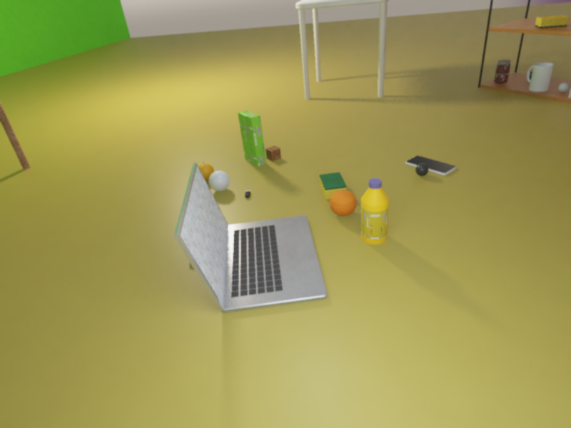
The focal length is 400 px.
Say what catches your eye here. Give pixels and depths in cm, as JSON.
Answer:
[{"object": "bottle", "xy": [375, 213], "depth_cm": 94.3}, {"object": "sponge", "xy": [331, 184], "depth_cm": 120.0}, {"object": "laptop", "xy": [248, 254], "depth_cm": 98.5}, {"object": "block", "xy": [273, 153], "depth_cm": 147.5}]

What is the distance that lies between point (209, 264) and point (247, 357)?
0.208m

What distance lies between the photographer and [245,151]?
4.908 feet

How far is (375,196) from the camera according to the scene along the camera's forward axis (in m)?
0.932

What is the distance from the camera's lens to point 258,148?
1.426 meters

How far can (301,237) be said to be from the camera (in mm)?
1025

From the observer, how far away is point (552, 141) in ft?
4.577

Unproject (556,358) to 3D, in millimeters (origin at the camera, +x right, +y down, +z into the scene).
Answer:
(451, 241, 670)

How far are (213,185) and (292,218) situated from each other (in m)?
0.323

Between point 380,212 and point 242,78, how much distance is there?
6.883ft

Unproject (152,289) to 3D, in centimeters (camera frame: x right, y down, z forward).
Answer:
(-30.6, 17.5, 92.3)

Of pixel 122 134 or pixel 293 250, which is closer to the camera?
pixel 293 250

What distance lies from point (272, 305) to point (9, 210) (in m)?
1.053

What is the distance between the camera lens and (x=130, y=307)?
87.9cm

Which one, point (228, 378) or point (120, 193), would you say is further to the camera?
point (120, 193)

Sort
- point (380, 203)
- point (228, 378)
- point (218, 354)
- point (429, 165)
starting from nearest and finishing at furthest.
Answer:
point (228, 378), point (218, 354), point (380, 203), point (429, 165)

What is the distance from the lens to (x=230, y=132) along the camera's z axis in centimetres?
181.1

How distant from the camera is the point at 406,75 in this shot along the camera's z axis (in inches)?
93.63
